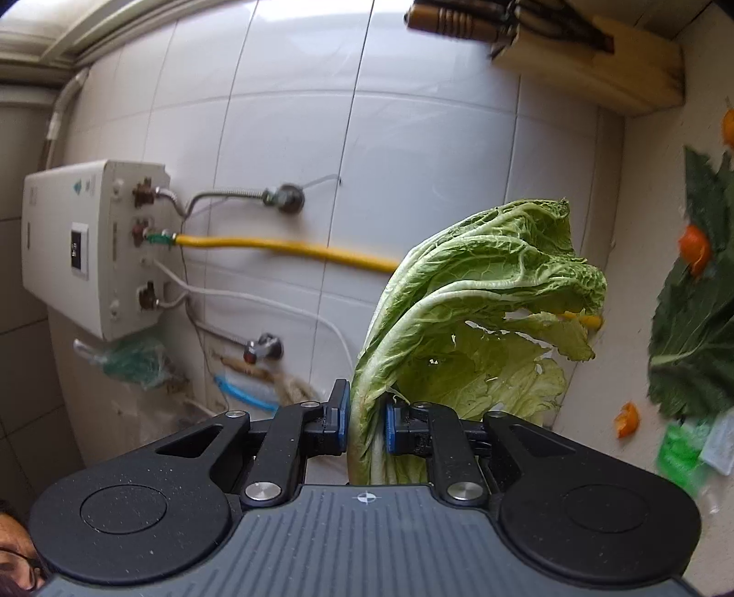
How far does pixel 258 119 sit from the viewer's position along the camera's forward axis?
1.627 ft

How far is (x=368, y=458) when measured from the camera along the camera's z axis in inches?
4.23

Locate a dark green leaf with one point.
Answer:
(697, 322)

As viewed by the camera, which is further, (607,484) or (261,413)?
(261,413)

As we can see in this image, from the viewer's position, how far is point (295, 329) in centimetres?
56.6

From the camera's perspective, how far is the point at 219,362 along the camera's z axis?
625mm

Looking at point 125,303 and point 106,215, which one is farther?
point 125,303

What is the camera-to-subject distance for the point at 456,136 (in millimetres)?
428

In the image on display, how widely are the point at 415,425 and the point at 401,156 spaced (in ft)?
1.452

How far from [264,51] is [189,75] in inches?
7.47

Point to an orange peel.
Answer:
(695, 248)

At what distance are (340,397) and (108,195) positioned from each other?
21.74 inches

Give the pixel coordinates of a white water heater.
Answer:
[87,248]

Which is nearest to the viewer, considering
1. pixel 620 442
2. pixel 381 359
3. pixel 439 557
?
pixel 439 557

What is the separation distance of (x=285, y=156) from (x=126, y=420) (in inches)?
31.76

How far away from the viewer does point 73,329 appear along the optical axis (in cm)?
53.4

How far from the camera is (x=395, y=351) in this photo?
110 millimetres

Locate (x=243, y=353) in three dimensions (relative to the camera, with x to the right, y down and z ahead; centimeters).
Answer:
(-22.9, 7.7, 60.1)

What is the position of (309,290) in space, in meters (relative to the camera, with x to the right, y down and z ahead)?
(-0.093, -0.034, 0.543)

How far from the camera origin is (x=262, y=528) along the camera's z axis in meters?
0.047
